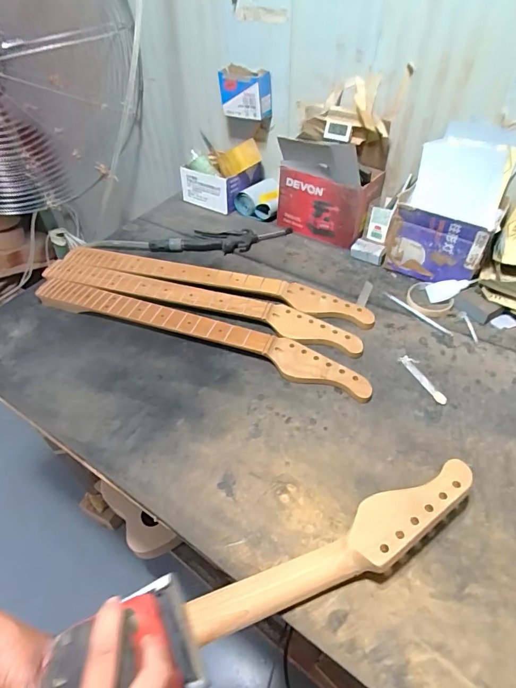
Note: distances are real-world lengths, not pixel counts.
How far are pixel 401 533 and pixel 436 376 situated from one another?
0.29 m

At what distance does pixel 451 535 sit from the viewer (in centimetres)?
49.6

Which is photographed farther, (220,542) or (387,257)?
(387,257)

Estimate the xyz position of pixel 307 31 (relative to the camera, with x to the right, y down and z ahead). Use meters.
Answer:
(0.097, -0.616, 0.790)

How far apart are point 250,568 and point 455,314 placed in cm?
56.4

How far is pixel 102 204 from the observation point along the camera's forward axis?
152.5cm

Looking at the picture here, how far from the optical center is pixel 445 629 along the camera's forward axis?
1.394 ft

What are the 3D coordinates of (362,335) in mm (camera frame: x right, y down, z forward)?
(189, -15, 721)

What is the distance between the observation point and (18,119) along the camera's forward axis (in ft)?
3.26

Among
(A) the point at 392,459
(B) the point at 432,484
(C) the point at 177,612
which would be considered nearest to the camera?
(C) the point at 177,612

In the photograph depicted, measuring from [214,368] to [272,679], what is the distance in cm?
94.1

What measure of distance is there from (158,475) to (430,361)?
0.47 m

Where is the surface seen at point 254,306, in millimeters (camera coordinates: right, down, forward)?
(-6, -70, 745)

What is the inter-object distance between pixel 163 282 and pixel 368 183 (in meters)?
0.46

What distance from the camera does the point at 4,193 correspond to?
1.11 meters

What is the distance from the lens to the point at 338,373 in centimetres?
64.8

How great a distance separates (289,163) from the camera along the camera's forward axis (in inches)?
33.25

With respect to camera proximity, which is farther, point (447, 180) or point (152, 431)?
point (447, 180)

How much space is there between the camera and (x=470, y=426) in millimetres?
594

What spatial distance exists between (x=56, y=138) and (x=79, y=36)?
0.26 metres

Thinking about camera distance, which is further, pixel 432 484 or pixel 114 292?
pixel 114 292

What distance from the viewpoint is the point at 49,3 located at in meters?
0.87

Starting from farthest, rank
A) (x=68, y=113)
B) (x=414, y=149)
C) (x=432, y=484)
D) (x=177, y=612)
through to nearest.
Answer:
(x=68, y=113) → (x=414, y=149) → (x=432, y=484) → (x=177, y=612)
